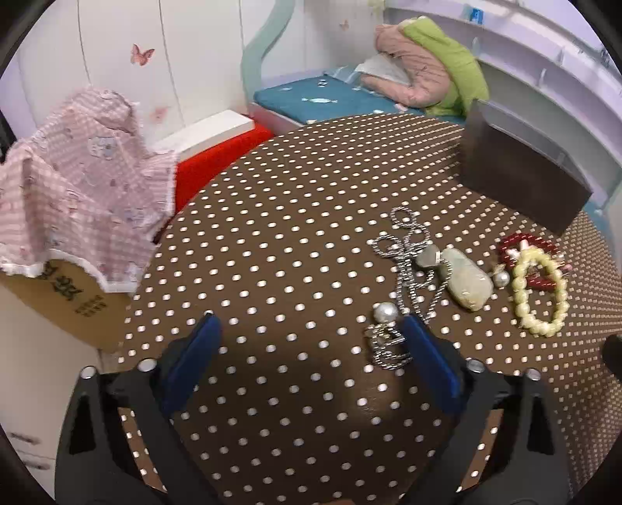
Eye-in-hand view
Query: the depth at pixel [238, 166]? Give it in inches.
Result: 8.0 inches
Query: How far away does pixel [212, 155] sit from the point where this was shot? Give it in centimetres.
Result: 91.6 centimetres
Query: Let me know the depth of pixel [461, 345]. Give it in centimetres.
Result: 10.7 centimetres
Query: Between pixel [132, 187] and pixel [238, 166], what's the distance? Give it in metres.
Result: 0.761 metres
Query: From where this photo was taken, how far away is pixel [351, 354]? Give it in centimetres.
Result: 10.9 centimetres
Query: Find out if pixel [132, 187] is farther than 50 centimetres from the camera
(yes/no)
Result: yes
